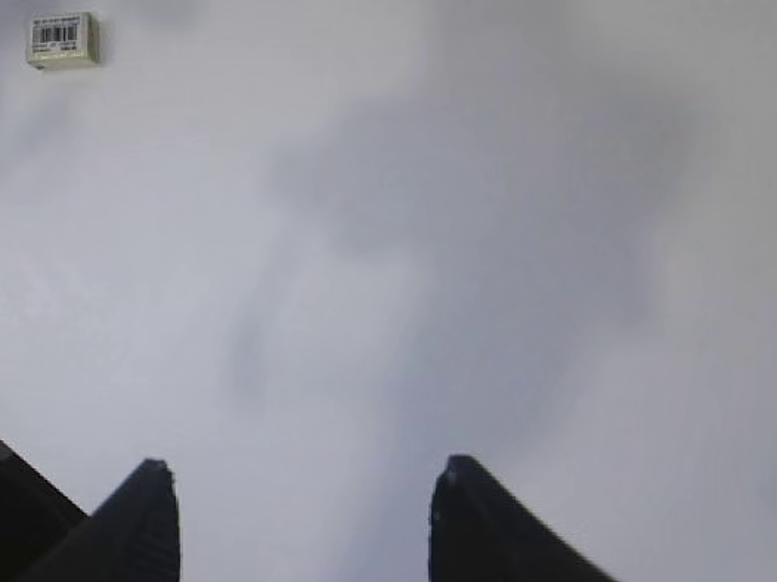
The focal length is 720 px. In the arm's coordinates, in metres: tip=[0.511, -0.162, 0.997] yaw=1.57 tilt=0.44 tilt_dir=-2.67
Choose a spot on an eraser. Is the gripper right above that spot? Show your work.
Eraser: pixel (62, 39)
Spot straight below the gripper: (387, 364)
Offset right in the picture ≈ -0.154 m
Offset up in the picture ≈ 0.153 m
Picture right, in the arm's axes = (cos(yaw), sin(yaw)) = (cos(1.57), sin(1.57)) = (0.001, 1.000)
Picture up, in the arm's axes = (-sin(yaw), cos(yaw)) = (-1.000, 0.001)
Move = offset right · picture right + offset up · picture up = -0.154 · (0.001, 1.000) + 0.153 · (-1.000, 0.001) = (-0.153, -0.154) m
New position = tip + move = (0.511, -0.162) + (-0.153, -0.154) = (0.358, -0.316) m
Length of the move = √((-0.153)² + (-0.154)²) = 0.217 m
Lined up (within 0.02 m)? 0.217 ≥ 0.02, so no
